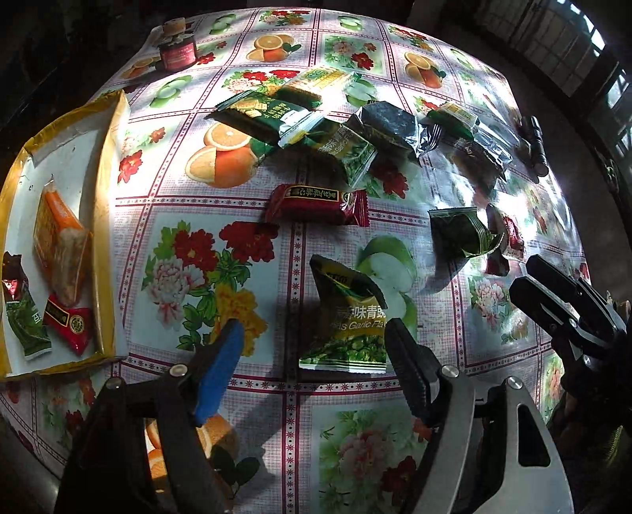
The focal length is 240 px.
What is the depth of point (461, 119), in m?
0.214
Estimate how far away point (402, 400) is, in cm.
13.2
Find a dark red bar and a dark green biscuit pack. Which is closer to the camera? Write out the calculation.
Dark red bar: at (316, 199), depth ≈ 15.8 cm
Dark green biscuit pack: at (262, 115), depth ≈ 19.6 cm
Compare the depths: 15.8 < 19.6
Answer: dark red bar
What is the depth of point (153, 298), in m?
0.136
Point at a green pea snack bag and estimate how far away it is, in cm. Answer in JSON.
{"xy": [345, 324], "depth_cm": 11.9}
